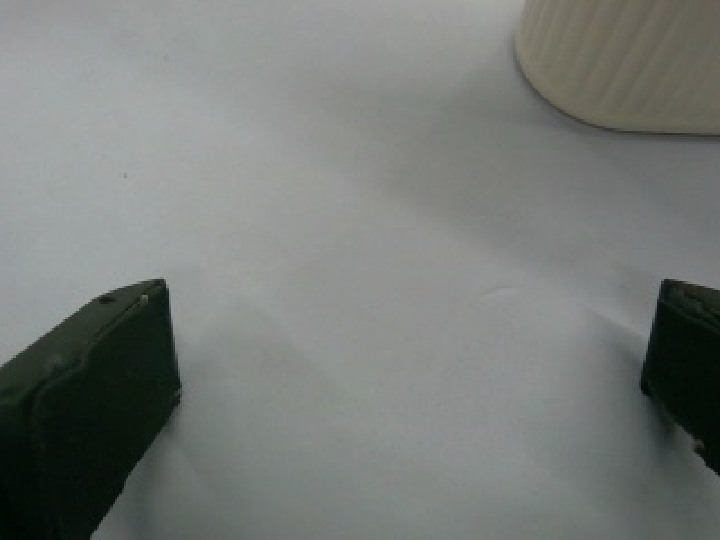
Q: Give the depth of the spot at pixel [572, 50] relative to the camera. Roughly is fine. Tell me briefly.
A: Maybe 11cm.
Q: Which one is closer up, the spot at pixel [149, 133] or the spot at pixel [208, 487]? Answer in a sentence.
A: It's the spot at pixel [208, 487].
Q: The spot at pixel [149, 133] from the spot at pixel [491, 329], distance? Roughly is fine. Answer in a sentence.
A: They're about 10cm apart.
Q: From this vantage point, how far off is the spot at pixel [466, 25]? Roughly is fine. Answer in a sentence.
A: It's about 14cm away.
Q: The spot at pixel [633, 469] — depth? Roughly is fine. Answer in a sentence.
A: It's 9cm away.
